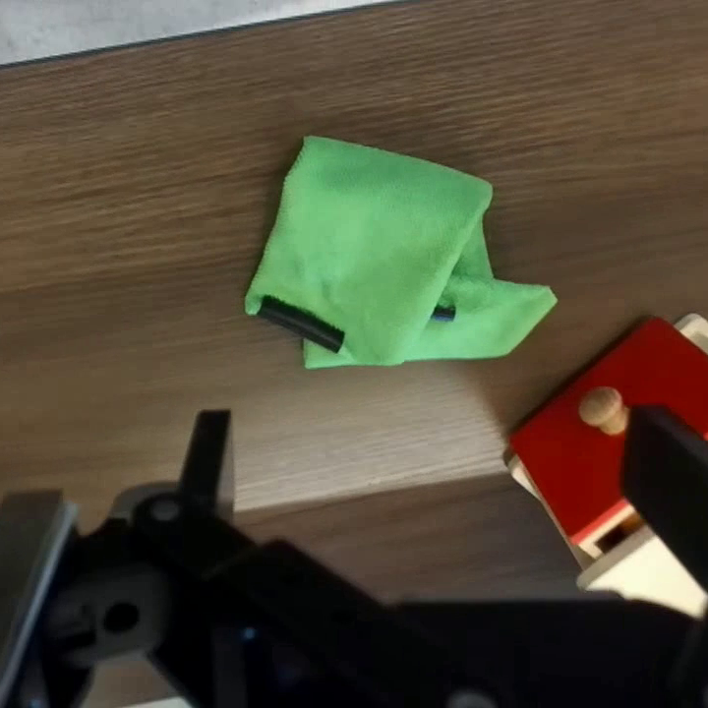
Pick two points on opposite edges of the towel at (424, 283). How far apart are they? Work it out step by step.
Real size ≈ 14.6 cm
Edges: (272, 232), (537, 321)
Size in the image = √((537 − 272)² + (321 − 232)²) = 280 px
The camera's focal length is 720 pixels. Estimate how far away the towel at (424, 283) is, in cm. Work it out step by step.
Depth = focal length × real size ÷ size in the image = 720 × 14.6 ÷ 280 = 37.5 cm
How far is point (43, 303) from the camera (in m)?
0.391
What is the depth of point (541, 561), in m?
0.528
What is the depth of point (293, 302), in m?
0.388
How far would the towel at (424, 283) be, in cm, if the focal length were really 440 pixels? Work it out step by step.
Depth = focal length × real size ÷ size in the image = 440 × 14.6 ÷ 280 = 22.9 cm
